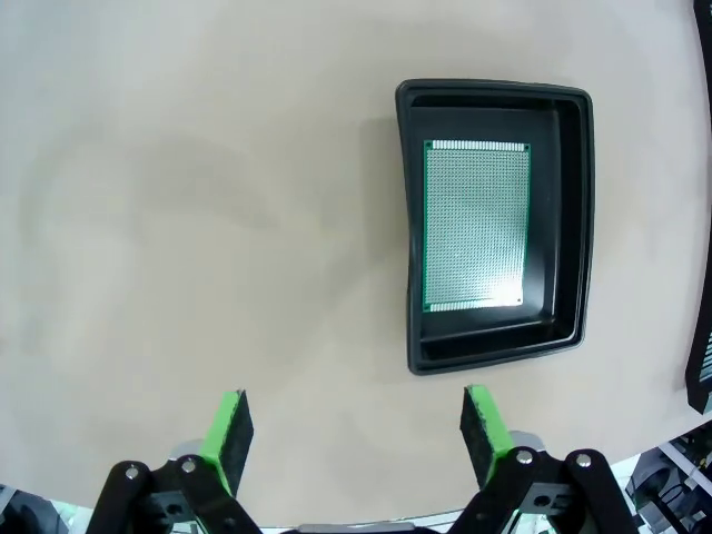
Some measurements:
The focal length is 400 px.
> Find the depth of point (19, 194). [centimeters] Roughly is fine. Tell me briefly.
The distance between the lens and point (19, 194) is 23 centimeters.
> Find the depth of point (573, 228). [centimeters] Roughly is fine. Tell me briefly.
The distance between the lens and point (573, 228) is 26 centimeters.
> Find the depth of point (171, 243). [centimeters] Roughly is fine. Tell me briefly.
The distance between the lens and point (171, 243) is 25 centimeters.
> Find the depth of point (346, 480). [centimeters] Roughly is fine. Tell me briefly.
The distance between the lens and point (346, 480) is 32 centimeters.
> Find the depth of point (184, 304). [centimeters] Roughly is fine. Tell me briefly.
The distance between the lens and point (184, 304) is 27 centimeters.
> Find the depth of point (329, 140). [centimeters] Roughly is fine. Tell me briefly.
The distance between the lens and point (329, 140) is 25 centimeters.
